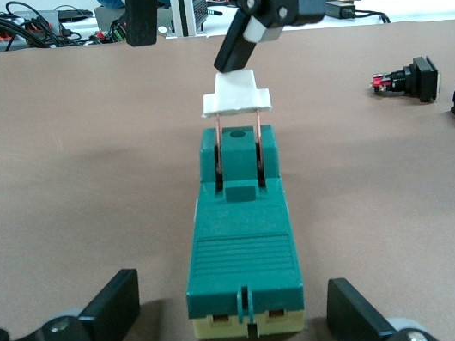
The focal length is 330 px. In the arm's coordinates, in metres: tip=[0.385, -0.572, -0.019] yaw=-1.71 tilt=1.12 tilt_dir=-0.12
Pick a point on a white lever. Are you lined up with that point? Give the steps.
White lever: at (236, 94)
Where the gripper would land if it went straight down: (236, 290)
Offset right in the image ≈ 0.001 m
Offset up in the image ≈ 0.083 m
Image right, in the arm's axes = (cos(yaw), sin(yaw)) = (cos(-1.71), sin(-1.71)) = (-0.139, -0.990)
Image up, in the arm's axes = (-sin(yaw), cos(yaw)) = (0.990, -0.139)
Move = offset right * image right + offset up * image up = 0.001 * (-0.139, -0.990) + 0.083 * (0.990, -0.139) = (0.082, -0.013) m
New position = tip + move = (0.385, -0.572) + (0.082, -0.013) = (0.467, -0.585) m
Distance to move = sqrt(0.082^2 + (-0.013)^2) = 0.083 m
Lined up (within 0.02 m)? 0.083 >= 0.02, so no
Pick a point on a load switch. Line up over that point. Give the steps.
Load switch: at (242, 229)
Where the gripper would land if it went straight down: (236, 290)
Offset right in the image ≈ 0.005 m
Offset up in the image ≈ 0.000 m
Image right, in the arm's axes = (cos(yaw), sin(yaw)) = (cos(-1.71), sin(-1.71)) = (-0.139, -0.990)
Image up, in the arm's axes = (-sin(yaw), cos(yaw)) = (0.990, -0.139)
Move = offset right * image right + offset up * image up = 0.005 * (-0.139, -0.990) + 0.000 * (0.990, -0.139) = (-0.001, -0.005) m
New position = tip + move = (0.385, -0.572) + (-0.001, -0.005) = (0.384, -0.577) m
Distance to move = sqrt((-0.001)^2 + (-0.005)^2) = 0.005 m
Lined up already (within 0.02 m)? 0.005 < 0.02, so yes
